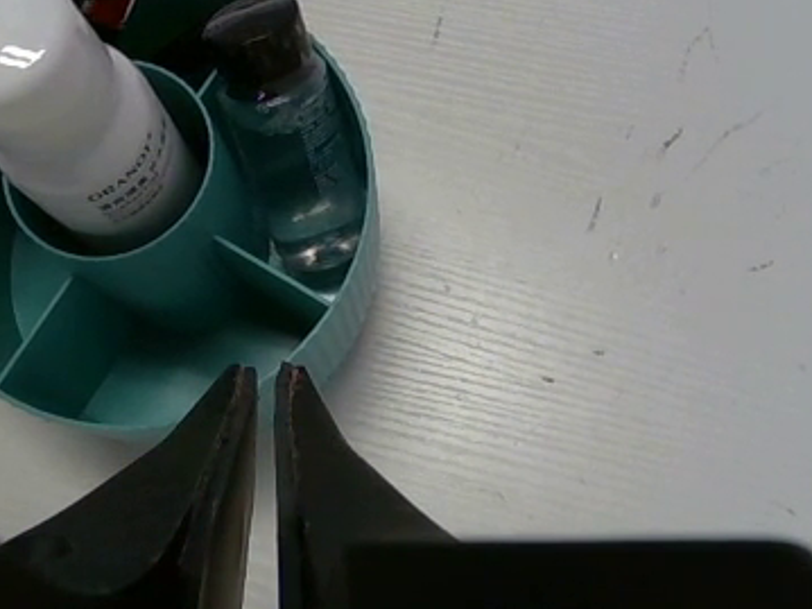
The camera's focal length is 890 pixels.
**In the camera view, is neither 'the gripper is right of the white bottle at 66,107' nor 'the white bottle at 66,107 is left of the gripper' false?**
yes

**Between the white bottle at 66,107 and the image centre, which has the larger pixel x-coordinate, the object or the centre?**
the centre

